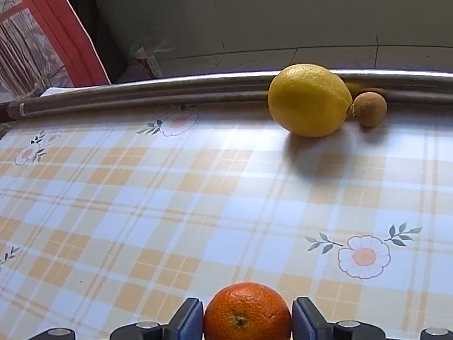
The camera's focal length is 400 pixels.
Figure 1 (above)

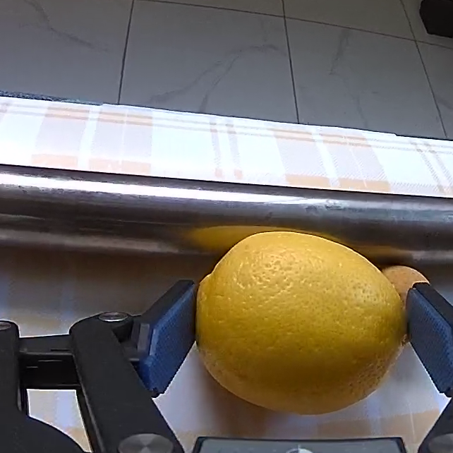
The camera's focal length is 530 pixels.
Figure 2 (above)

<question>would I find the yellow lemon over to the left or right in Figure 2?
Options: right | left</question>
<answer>right</answer>
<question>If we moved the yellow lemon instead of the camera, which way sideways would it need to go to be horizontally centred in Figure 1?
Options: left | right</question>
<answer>left</answer>
